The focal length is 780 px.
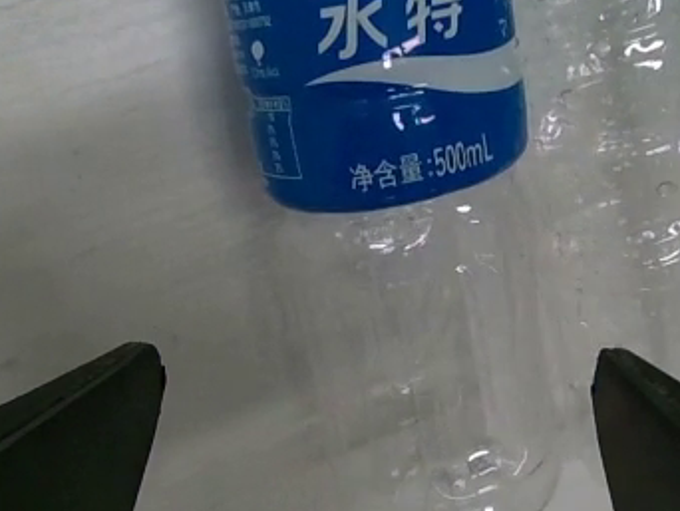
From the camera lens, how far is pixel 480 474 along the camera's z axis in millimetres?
270

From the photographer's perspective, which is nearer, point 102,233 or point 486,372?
point 102,233

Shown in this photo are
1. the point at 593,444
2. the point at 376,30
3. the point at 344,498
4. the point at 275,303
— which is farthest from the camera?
the point at 593,444

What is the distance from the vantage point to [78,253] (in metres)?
0.202

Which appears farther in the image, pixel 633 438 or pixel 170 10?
pixel 170 10

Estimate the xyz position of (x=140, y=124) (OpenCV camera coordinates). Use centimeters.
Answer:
(-4.9, -3.3, 19.9)

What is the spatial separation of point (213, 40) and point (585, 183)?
0.128m

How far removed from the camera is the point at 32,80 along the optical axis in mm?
188

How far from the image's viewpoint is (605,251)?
0.265 m

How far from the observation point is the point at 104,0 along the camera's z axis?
7.46 inches

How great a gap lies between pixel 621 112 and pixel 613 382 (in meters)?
0.146

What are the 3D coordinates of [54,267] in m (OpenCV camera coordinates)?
(-0.071, 0.003, 0.201)

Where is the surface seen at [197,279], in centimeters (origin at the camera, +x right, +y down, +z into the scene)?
(-3.8, 0.7, 21.5)

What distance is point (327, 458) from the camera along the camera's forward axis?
24.5 cm

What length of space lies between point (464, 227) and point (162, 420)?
0.106 meters

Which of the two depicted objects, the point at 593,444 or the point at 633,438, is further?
the point at 593,444

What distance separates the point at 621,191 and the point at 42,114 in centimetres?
18.1

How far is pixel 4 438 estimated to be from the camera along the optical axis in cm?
10.1

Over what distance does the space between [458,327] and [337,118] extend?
0.114 metres

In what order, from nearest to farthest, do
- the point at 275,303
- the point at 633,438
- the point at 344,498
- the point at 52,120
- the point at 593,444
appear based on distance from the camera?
the point at 633,438 → the point at 52,120 → the point at 275,303 → the point at 344,498 → the point at 593,444

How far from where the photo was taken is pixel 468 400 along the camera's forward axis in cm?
26.0

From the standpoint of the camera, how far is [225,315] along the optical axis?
8.69 inches

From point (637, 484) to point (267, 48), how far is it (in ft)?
0.347
